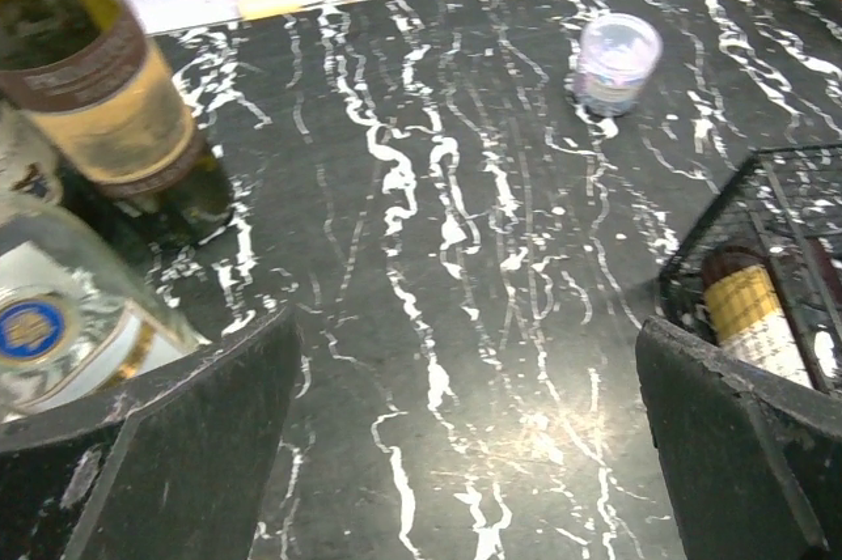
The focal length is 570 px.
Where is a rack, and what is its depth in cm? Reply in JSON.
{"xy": [836, 207], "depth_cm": 43.1}
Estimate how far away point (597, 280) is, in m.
0.39
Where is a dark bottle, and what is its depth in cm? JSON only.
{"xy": [30, 9], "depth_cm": 22.8}
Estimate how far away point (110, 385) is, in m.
0.27
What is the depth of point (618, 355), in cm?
37.1
